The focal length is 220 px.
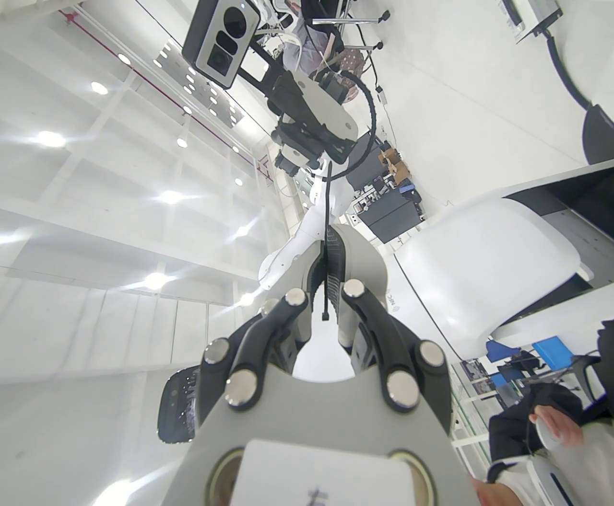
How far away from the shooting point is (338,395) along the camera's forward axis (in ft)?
0.192

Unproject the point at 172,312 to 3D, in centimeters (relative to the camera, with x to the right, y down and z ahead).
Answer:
(-292.5, 145.7, 407.2)

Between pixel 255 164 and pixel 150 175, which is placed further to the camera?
pixel 255 164

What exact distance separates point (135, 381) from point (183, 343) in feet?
2.491

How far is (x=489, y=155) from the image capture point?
5.331 feet

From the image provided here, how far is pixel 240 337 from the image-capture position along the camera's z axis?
7.8 centimetres

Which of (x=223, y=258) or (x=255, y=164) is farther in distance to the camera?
(x=255, y=164)

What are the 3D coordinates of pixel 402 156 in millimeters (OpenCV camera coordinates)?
(1424, -1490, 3959)

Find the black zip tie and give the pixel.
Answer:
(325, 298)

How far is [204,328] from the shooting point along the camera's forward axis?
4310 mm

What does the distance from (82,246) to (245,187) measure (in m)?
4.068

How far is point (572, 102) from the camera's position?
0.895 meters

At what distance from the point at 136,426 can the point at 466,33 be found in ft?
18.358

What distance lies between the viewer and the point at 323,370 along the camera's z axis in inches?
14.26

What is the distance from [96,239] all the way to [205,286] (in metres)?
1.948

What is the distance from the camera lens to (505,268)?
0.293m

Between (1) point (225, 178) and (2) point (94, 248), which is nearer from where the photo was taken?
(2) point (94, 248)

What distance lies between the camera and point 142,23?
5.036m
